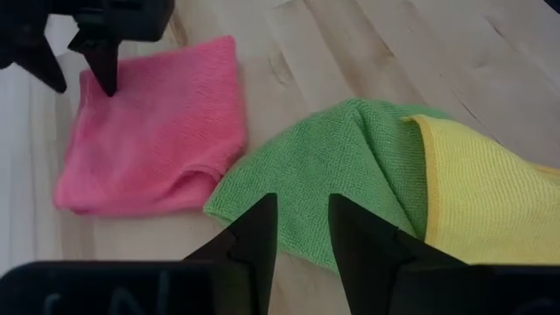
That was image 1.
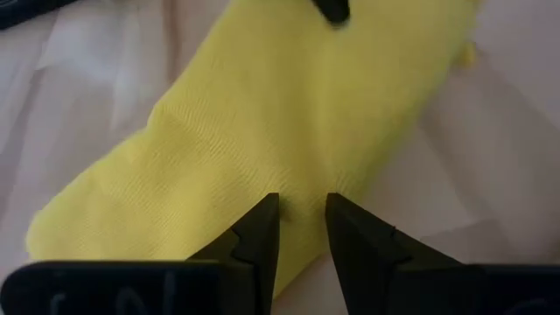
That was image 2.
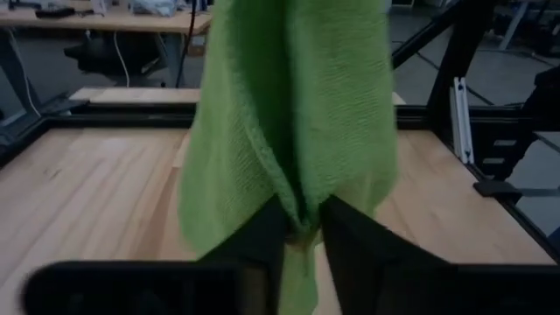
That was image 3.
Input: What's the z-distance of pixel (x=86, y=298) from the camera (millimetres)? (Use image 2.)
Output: 35
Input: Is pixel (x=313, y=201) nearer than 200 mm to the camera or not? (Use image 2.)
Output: Yes
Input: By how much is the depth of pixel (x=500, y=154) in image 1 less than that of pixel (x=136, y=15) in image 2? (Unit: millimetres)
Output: 104
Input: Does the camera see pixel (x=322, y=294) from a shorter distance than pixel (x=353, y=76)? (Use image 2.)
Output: Yes
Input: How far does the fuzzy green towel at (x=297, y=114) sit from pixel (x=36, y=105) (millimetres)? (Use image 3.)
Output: 2866
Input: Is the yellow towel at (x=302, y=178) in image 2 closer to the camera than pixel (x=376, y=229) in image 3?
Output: No
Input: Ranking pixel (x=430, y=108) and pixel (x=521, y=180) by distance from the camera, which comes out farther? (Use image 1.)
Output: pixel (x=430, y=108)
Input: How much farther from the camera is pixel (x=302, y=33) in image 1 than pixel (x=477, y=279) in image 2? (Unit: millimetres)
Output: 246
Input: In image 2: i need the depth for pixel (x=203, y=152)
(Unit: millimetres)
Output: 139
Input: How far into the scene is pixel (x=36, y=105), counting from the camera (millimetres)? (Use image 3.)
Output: 2183
